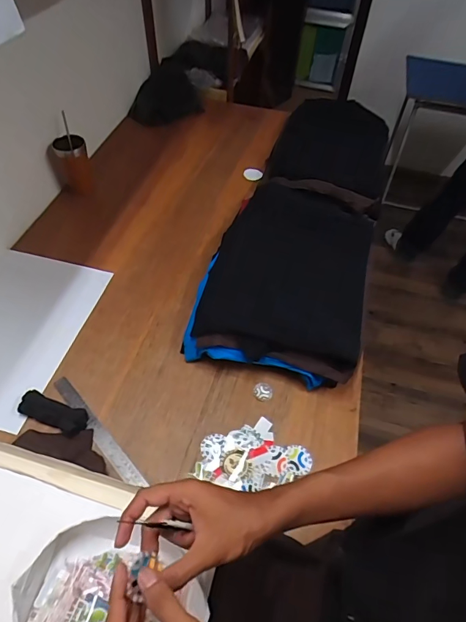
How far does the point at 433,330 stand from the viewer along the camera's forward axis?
6.336ft

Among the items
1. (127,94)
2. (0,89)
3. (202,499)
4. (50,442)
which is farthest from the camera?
(127,94)

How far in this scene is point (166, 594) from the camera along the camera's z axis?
13.13 inches

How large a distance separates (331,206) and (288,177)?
6.16 inches

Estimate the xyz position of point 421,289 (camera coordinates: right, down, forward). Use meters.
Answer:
(1.002, -0.115, 2.128)

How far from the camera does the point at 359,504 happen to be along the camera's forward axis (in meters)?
0.40

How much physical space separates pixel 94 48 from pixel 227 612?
5.502 feet

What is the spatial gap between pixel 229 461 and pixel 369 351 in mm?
1272

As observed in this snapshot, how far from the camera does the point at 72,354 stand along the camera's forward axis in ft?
2.78

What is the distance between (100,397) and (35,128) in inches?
29.12

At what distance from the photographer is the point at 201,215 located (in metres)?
1.10

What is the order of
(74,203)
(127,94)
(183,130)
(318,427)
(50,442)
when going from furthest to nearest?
(127,94), (183,130), (74,203), (318,427), (50,442)

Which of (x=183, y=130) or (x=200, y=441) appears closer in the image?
(x=200, y=441)

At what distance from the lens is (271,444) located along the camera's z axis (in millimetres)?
752

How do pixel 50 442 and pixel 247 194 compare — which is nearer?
pixel 50 442

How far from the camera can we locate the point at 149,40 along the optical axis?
1.59m

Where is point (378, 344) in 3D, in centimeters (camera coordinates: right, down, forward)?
(67.0, 15.6, 184.0)

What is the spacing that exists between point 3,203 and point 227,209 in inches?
22.54

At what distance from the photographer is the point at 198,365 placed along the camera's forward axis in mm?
840

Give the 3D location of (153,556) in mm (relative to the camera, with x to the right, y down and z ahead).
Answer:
(-74, 228, 373)

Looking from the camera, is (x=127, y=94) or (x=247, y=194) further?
(x=127, y=94)

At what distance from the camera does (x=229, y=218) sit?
108.6 centimetres

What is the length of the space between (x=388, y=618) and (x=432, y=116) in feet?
7.00
